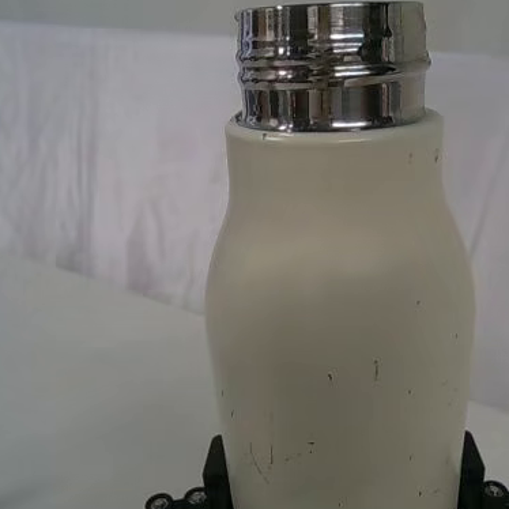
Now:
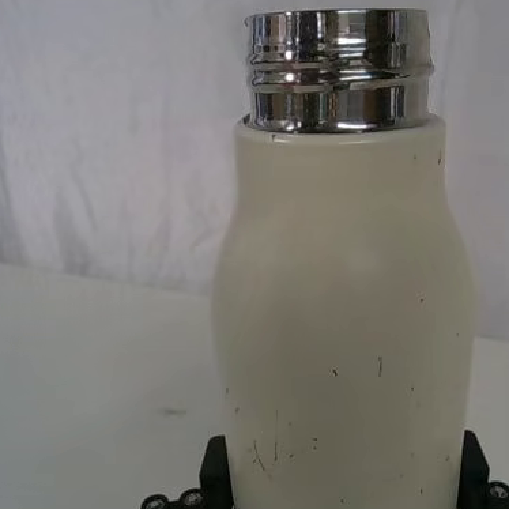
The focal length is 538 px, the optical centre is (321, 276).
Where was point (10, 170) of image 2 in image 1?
[97, 194]
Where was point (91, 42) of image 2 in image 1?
[194, 102]
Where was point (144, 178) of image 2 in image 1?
[217, 221]
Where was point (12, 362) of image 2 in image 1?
[93, 367]
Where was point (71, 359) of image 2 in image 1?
[143, 372]
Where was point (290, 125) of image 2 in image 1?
moved
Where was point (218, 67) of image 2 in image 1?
hidden
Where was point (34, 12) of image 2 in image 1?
[149, 70]
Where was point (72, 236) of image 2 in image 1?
[141, 259]
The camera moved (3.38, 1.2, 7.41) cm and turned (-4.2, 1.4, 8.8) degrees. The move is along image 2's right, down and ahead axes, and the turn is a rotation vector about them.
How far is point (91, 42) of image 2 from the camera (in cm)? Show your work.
Same point in image 1: (194, 102)
Lens distortion: small
Without the rotation = (194, 102) rotated by (4.2, -1.4, -8.8) degrees = (148, 80)
Shift in x = 148 - 91 = 57 px
Pixels from centre = 148 - 321 = -173 px
Depth = (focal length * move right - pixels from centre * move ahead) / shift = (538 * 3.38 - (-173) * 7.41) / 57 = (1818.44 - (-1281.93)) / 57 = 3100.37 / 57 = 54.4 cm
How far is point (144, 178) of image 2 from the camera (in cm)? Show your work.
Same point in image 1: (217, 221)
Lens distortion: small
Without the rotation = (217, 221) rotated by (4.2, -1.4, -8.8) degrees = (192, 198)
Shift in x = 192 - 144 = 48 px
Pixels from centre = 192 - 321 = -129 px
Depth = (focal length * move right - pixels from centre * move ahead) / shift = (538 * 3.38 - (-129) * 7.41) / 48 = (1818.44 - (-955.89)) / 48 = 2774.33 / 48 = 57.8 cm
